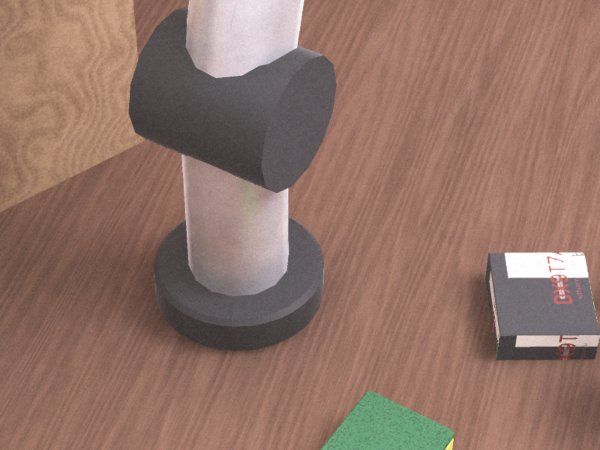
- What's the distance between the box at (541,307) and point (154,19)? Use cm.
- 52 centimeters.
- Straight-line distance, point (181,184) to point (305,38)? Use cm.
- 23 centimeters.
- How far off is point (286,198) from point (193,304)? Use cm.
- 11 centimeters.
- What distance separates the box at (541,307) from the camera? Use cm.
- 120 centimeters.
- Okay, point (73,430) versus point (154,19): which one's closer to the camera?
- Point (73,430).
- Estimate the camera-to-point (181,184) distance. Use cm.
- 134 centimeters.
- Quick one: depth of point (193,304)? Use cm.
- 119 centimeters.
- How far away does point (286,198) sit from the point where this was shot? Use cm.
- 117 centimeters.
